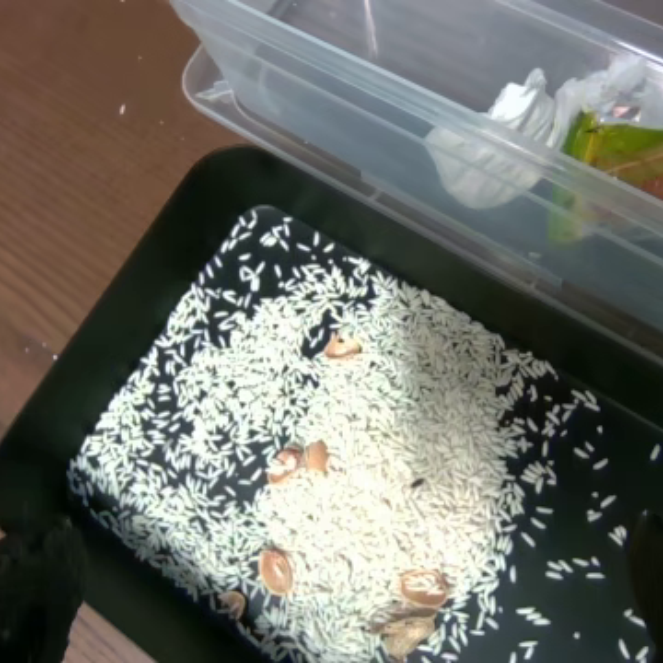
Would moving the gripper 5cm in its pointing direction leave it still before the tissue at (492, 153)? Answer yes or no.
yes
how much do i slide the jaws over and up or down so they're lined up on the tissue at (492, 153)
Shift 4.5cm right and 4.0cm up.
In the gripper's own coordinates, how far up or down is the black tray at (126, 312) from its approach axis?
The gripper should go 3.5cm down.
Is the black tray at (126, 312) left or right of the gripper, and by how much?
Something like 9.8cm left.
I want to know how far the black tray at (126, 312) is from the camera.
It's about 26.2cm away.
